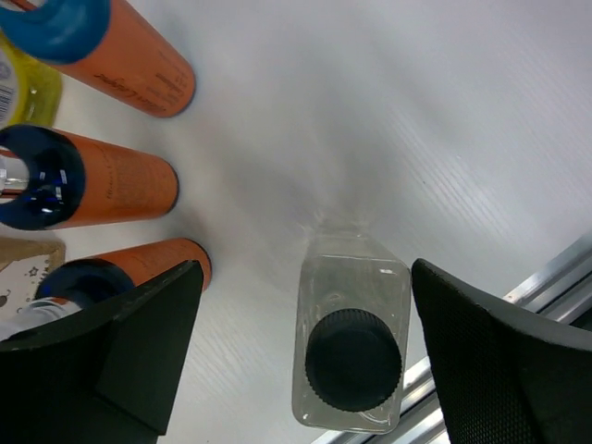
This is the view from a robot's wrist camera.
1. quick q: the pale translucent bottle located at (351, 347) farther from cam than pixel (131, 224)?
No
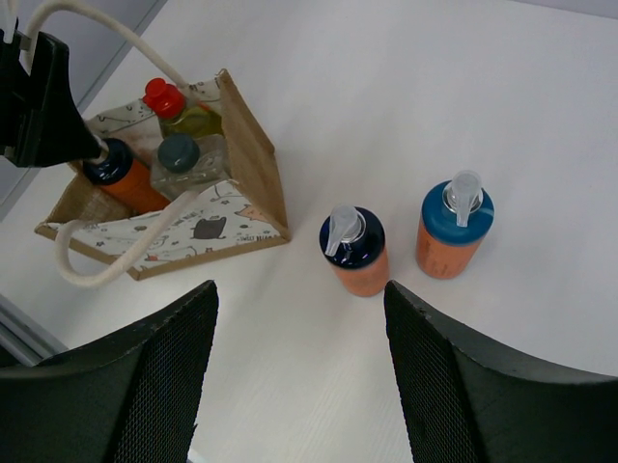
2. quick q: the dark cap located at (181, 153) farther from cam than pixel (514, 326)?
No
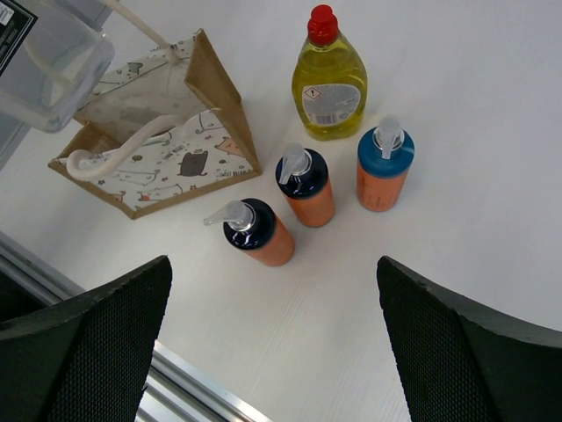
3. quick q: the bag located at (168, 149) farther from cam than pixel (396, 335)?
Yes
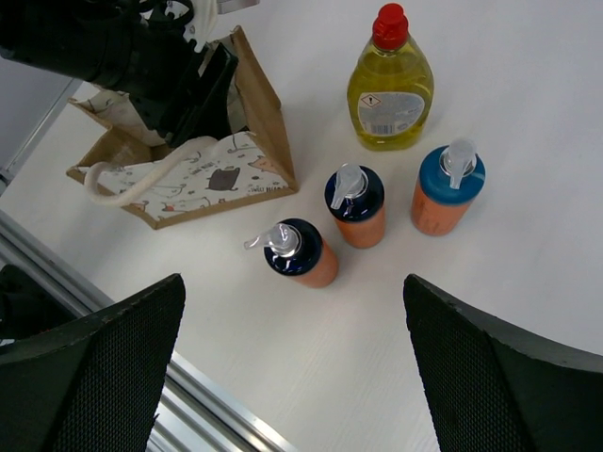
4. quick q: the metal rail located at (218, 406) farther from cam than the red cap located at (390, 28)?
Yes
